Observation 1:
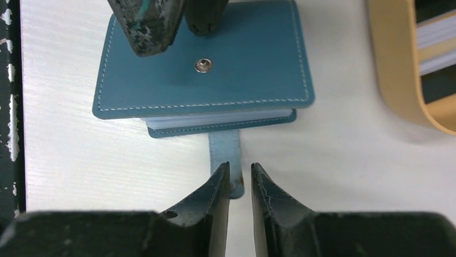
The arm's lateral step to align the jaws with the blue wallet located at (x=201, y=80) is 2 centimetres left.
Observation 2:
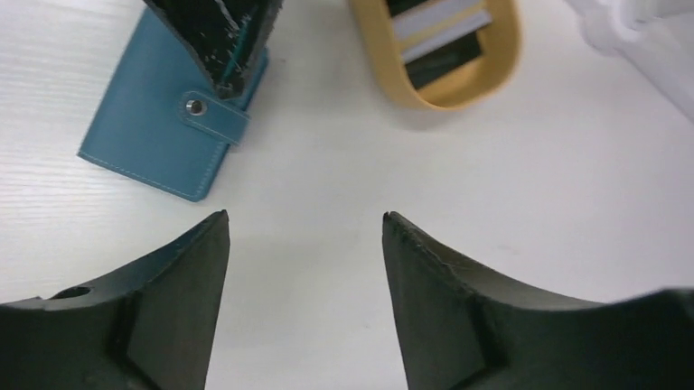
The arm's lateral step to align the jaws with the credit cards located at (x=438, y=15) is 9 centimetres right.
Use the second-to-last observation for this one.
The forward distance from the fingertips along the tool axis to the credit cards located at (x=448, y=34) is 6 centimetres.
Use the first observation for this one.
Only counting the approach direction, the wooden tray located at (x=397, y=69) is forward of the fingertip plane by 4 centimetres.
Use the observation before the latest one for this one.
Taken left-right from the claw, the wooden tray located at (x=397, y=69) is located 9 centimetres right.
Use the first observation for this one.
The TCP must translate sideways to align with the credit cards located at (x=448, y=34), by 13 centimetres right.
